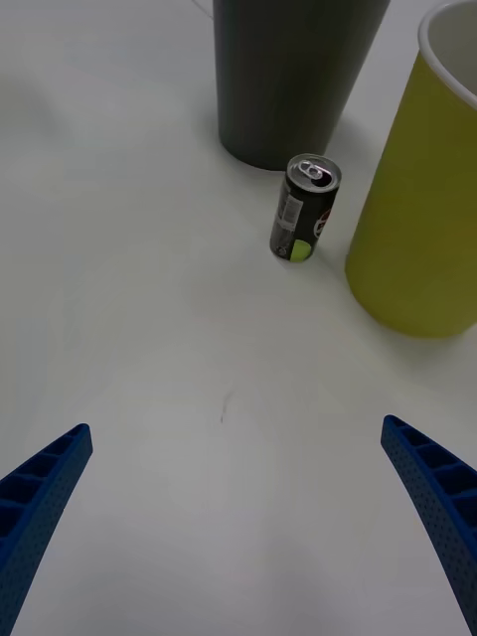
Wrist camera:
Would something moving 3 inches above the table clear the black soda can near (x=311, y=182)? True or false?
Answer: false
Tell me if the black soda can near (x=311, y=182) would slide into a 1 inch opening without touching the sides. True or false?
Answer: false
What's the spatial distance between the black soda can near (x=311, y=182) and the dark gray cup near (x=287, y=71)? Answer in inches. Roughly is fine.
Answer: 6 inches
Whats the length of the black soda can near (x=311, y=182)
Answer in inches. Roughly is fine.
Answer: 4 inches
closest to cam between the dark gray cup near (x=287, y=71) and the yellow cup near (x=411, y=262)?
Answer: the yellow cup
